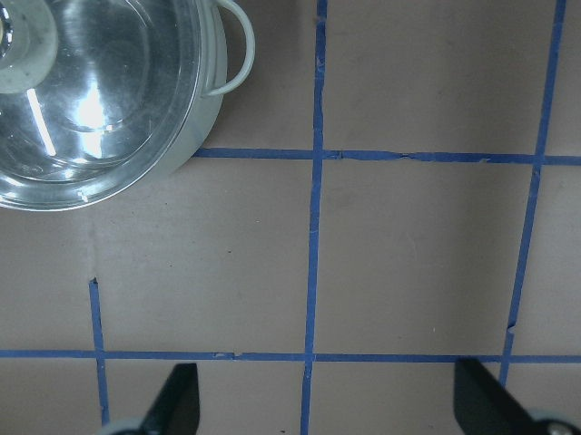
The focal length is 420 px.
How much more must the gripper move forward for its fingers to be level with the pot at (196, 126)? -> 19 centimetres.
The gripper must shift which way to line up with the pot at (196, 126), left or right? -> Left.
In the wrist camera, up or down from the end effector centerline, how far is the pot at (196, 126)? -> 12 centimetres up.
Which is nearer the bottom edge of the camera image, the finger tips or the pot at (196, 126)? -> The finger tips.
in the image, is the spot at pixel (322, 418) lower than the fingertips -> Yes.
